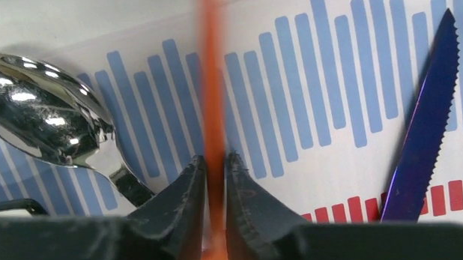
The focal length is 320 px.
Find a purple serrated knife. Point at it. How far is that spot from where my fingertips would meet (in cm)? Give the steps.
Where the fingertips would meet: pixel (214, 161), depth ≈ 14.9 cm
Purple serrated knife: pixel (427, 113), depth ≈ 14.6 cm
Forward = object depth − fingertip depth = 14.6 − 14.9 = -0.3 cm
Right of the fingertips ≈ 9.7 cm
Down from the fingertips ≈ -2.2 cm
Distance = √(forward² + right² + down²) = √((-0.3)² + 9.7² + (-2.2)²) = 10.0 cm
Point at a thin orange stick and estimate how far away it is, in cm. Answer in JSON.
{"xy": [208, 52], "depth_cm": 14.2}
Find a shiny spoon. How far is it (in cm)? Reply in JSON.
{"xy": [34, 109], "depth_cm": 12.2}
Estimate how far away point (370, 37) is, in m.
0.141
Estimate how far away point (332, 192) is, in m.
0.157
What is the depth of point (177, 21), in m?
0.139
